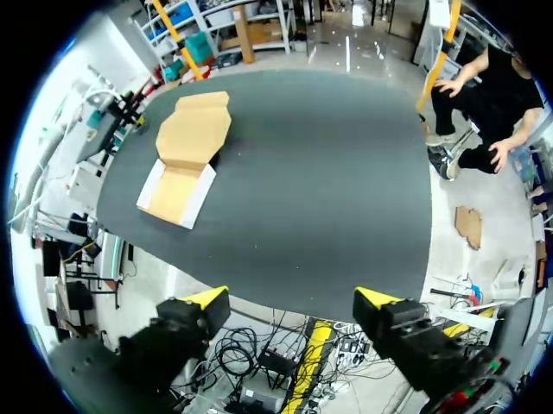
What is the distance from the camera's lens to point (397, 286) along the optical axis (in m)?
0.28

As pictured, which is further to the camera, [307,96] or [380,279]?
[307,96]

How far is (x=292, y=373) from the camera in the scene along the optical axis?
0.78 meters

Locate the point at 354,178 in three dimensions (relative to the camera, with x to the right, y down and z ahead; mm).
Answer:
(134, -86, 346)

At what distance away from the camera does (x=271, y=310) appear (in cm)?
95.2

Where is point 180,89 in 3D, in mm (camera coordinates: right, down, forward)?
(-503, -612, 557)

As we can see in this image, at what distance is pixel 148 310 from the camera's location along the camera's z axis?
1.08 metres

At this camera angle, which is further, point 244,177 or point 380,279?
point 244,177

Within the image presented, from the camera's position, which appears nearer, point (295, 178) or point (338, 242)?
point (338, 242)

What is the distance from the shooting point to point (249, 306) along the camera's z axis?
0.97m

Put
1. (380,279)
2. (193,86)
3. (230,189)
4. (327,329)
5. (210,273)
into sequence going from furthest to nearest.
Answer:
(327,329), (193,86), (230,189), (210,273), (380,279)

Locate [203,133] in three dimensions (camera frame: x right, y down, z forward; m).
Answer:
(-0.194, -0.200, 0.345)

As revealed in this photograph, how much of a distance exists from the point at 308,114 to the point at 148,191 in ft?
1.55

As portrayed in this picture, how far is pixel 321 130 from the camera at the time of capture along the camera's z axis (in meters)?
0.39

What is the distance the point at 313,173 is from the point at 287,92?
298mm

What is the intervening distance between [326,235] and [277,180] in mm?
148

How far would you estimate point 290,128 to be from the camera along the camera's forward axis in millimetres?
397

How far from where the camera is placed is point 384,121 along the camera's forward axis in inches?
14.86

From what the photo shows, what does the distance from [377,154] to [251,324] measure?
3.343 feet

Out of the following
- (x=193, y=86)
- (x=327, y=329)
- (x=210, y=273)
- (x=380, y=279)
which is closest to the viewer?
(x=380, y=279)

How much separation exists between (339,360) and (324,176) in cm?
109.6

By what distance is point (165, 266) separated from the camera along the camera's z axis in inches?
45.33

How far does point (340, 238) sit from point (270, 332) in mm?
847
